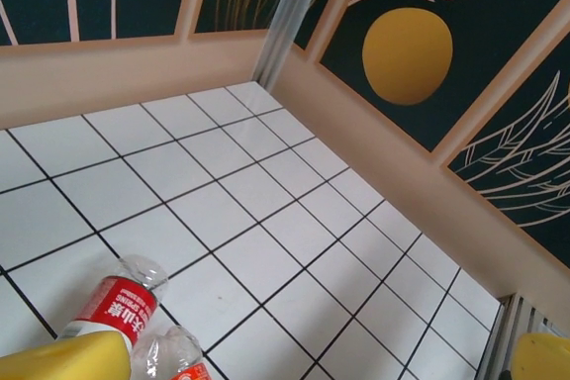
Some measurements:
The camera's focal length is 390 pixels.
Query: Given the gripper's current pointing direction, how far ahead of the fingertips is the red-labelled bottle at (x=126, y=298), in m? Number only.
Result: 0.229
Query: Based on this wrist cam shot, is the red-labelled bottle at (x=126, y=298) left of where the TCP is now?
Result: yes
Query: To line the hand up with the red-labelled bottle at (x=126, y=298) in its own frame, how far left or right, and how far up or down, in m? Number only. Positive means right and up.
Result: -0.186, -0.173
